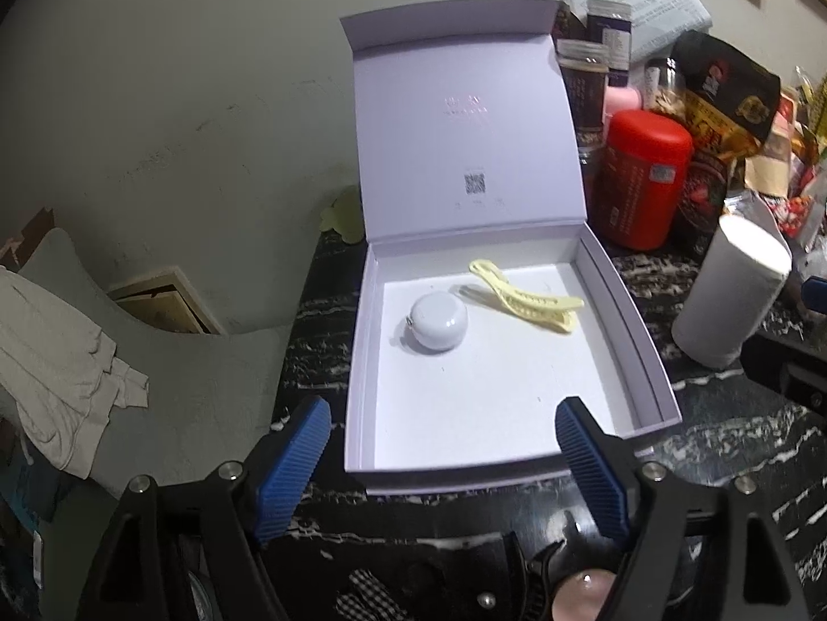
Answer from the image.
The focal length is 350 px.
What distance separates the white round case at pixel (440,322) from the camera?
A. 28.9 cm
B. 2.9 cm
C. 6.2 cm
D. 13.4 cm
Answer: A
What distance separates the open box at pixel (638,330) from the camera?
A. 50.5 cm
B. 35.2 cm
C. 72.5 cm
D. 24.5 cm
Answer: D
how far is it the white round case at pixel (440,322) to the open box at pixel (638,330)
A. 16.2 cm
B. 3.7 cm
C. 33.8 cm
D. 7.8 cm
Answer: A
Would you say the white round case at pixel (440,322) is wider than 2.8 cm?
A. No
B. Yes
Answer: B
